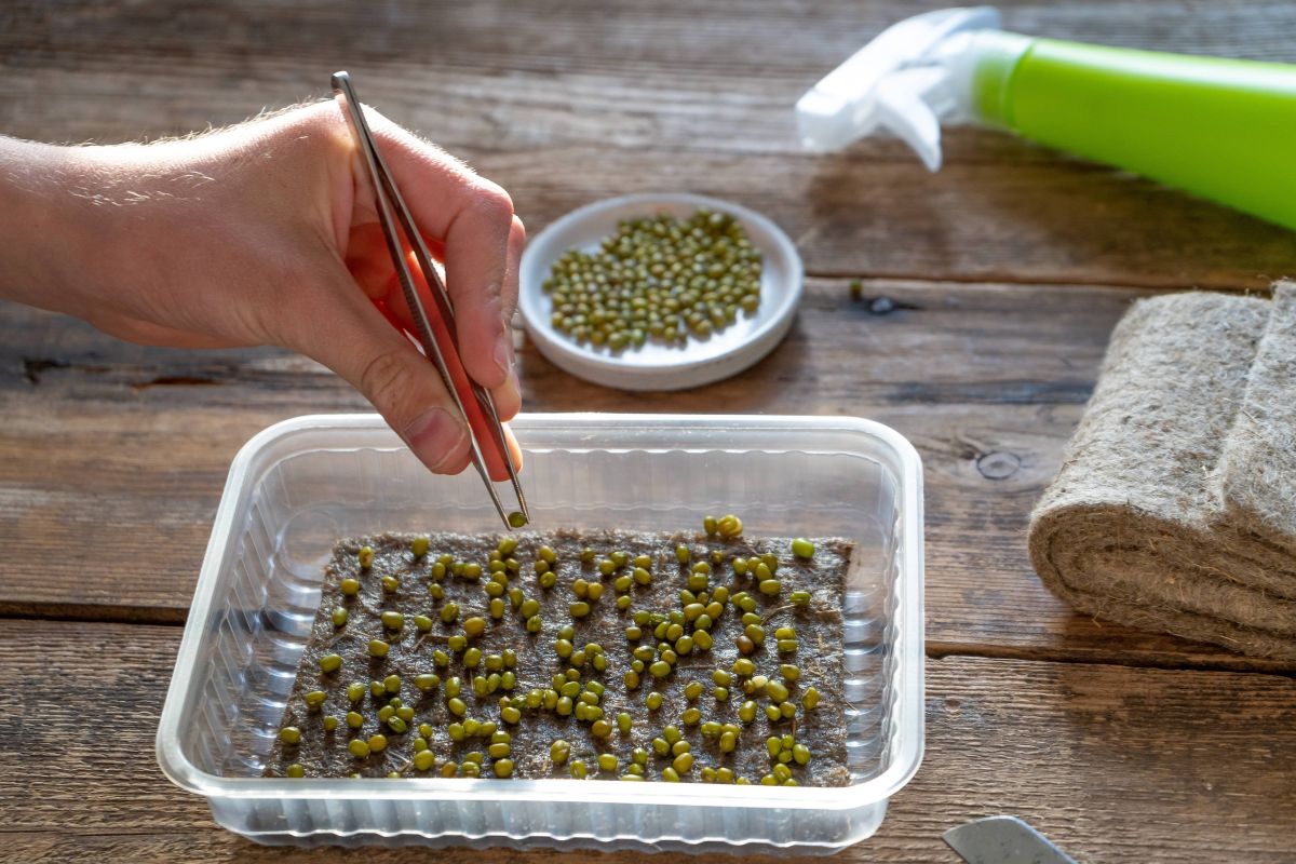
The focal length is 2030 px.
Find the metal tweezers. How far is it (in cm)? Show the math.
Location: (439, 300)
Endpoints: (337, 76), (516, 526)
Apparent span = sqrt((516 - 337)**2 + (526 - 76)**2) = 484 px
Real span ~ 11.3 cm
Distance from the camera = focal length * real span / apparent span = 2030 * 11.3 / 484 = 47.4 cm
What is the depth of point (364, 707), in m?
0.501
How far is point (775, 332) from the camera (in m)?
0.601
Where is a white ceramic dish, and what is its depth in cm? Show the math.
Location: (656, 354)
Endpoints: (518, 294), (796, 305)
Apparent span = sqrt((796 - 518)**2 + (305 - 294)**2) = 278 px
Real span ~ 8.3 cm
Distance from the camera = focal length * real span / apparent span = 2030 * 8.3 / 278 = 60.6 cm
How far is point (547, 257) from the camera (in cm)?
64.5
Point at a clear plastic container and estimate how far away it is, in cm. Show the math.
Location: (577, 493)
Endpoints: (183, 648), (919, 591)
Apparent span = sqrt((919 - 183)**2 + (648 - 591)**2) = 738 px
Real span ~ 18.9 cm
Distance from the camera = focal length * real span / apparent span = 2030 * 18.9 / 738 = 52.0 cm
